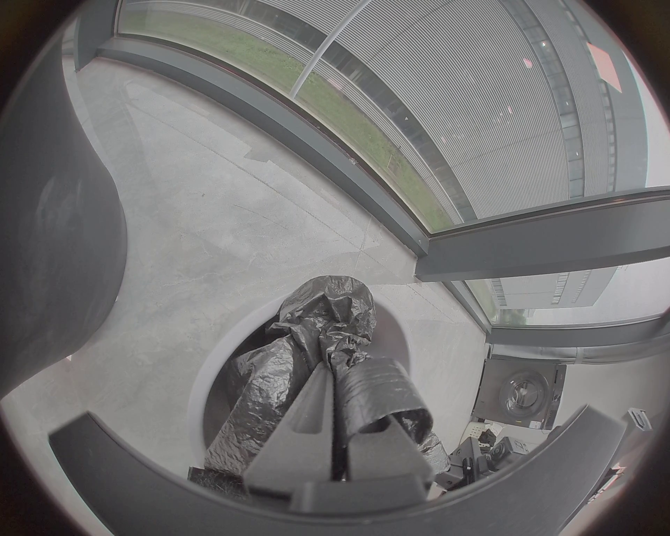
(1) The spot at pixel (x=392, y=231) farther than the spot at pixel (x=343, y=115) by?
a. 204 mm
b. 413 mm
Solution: a. 204 mm
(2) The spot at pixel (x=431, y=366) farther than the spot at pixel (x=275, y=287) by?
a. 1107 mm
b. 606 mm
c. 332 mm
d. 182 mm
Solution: c. 332 mm
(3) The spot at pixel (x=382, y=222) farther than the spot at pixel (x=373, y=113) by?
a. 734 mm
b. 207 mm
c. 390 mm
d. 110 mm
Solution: b. 207 mm
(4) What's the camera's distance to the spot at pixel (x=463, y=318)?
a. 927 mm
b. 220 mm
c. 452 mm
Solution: a. 927 mm
